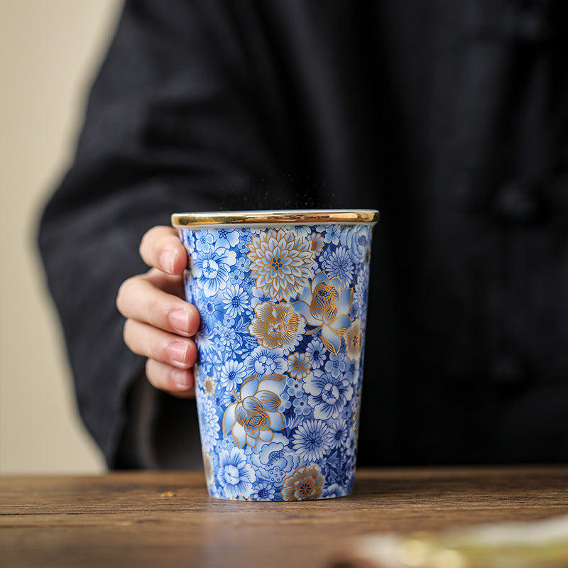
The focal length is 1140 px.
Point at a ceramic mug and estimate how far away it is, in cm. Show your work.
Position in the image: (278, 348)
Opposite edges: (278, 211), (280, 499)
Apparent span = √((280 − 278)² + (499 − 211)²) = 288 px
Real span ≈ 11.2 cm
Depth = focal length × real span ÷ apparent span = 1140 × 11.2 ÷ 288 = 44.3 cm
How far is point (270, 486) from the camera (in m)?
0.447
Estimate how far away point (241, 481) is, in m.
0.451
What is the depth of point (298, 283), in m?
0.436
